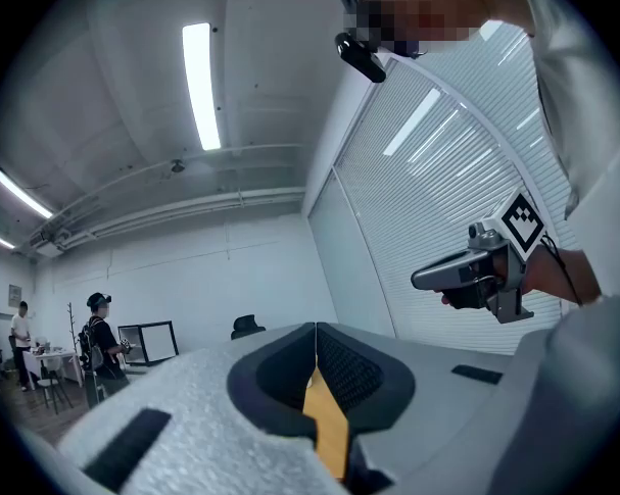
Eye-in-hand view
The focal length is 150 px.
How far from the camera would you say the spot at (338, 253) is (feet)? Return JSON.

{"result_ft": 5.8}

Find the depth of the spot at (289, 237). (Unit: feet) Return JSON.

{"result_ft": 8.4}

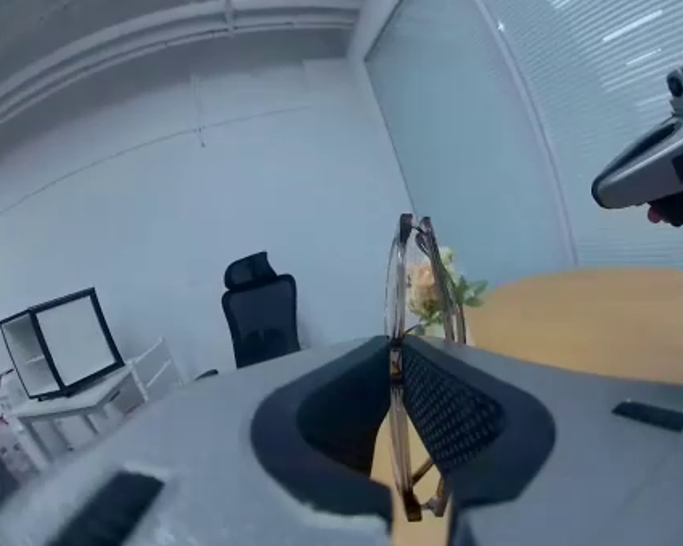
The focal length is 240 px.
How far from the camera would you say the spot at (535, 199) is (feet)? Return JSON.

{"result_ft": 2.6}

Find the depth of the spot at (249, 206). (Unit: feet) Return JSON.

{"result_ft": 5.5}

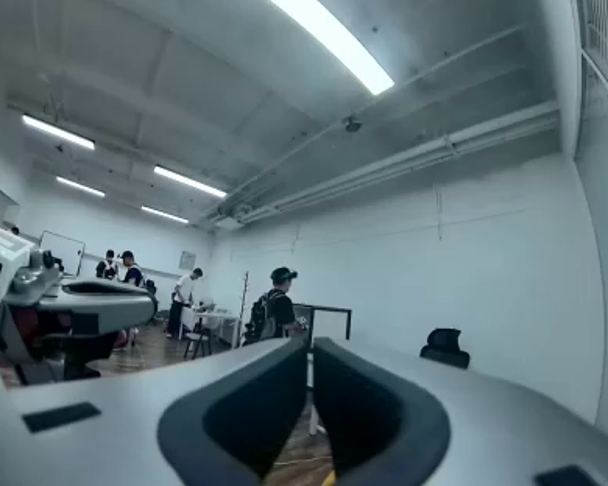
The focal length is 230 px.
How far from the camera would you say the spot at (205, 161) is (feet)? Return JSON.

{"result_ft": 13.5}

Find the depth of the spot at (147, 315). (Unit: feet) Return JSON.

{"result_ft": 0.6}

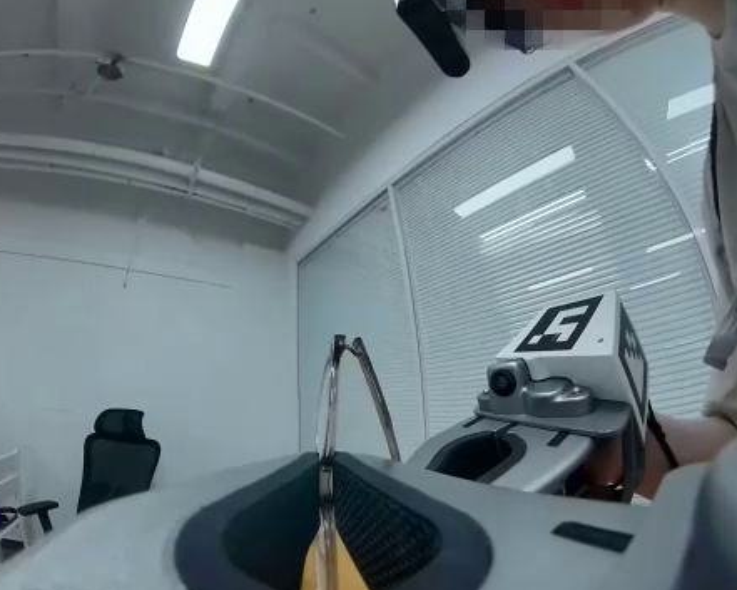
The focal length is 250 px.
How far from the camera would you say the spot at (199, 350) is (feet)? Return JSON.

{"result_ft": 5.2}

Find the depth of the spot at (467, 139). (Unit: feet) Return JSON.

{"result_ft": 3.8}

